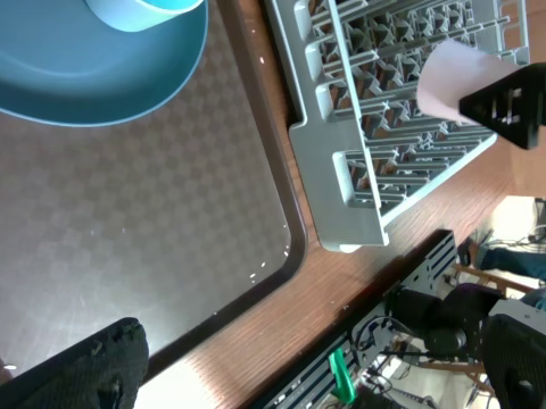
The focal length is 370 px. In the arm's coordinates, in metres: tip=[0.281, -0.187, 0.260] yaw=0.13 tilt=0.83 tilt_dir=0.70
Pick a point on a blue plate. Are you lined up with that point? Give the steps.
Blue plate: at (39, 61)
Going straight down, the gripper lands at: (80, 234)
Error right in the image: about -0.025 m
Error up in the image: about 0.127 m
Image right, in the arm's axes = (cos(yaw), sin(yaw)) = (cos(0.13), sin(0.13)) = (0.992, 0.130)
Image up, in the arm's axes = (-sin(yaw), cos(yaw)) = (-0.130, 0.992)
Move = error right * image right + error up * image up = -0.025 * (0.992, 0.130) + 0.127 * (-0.130, 0.992) = (-0.041, 0.123) m
Goal = tip + move = (0.281, -0.187) + (-0.041, 0.123) = (0.240, -0.064) m
Length of the move = sqrt((-0.041)^2 + 0.123^2) = 0.130 m
Lined up (within 0.02 m)? 0.130 >= 0.02, so no
